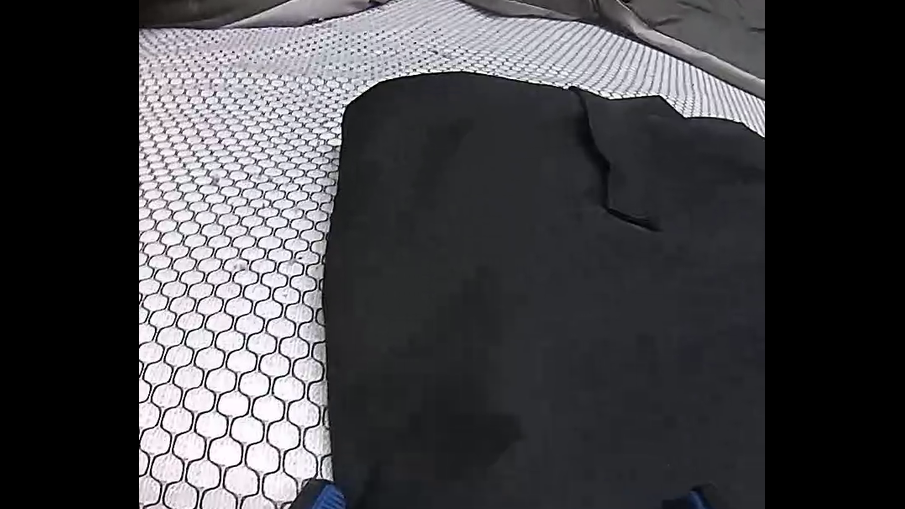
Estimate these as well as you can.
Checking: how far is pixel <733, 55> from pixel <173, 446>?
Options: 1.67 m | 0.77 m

0.77 m

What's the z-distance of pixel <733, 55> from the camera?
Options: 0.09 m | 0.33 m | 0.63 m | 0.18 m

0.63 m

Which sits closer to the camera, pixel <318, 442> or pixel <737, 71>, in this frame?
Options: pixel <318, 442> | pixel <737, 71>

pixel <318, 442>

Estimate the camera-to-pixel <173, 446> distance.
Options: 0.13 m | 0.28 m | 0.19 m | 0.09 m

0.13 m

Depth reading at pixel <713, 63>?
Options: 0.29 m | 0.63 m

0.63 m

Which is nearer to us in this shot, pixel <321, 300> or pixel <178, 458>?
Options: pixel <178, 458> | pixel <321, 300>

pixel <178, 458>

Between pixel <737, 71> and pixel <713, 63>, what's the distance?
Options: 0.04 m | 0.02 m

0.04 m

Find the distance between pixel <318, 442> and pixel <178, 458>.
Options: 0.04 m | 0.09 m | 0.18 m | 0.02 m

0.04 m

